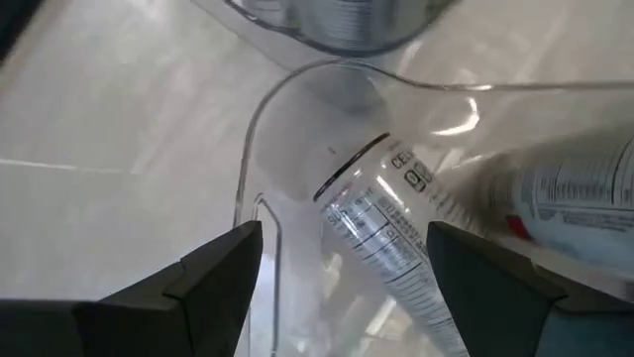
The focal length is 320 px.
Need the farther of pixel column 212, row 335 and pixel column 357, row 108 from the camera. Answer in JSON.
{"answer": "pixel column 357, row 108"}
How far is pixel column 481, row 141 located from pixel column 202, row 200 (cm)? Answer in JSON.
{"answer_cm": 17}
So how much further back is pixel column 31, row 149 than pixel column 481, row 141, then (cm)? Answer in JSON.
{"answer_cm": 6}
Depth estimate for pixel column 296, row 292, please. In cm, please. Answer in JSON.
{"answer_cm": 19}
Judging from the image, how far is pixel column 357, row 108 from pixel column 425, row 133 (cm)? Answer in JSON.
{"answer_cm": 4}
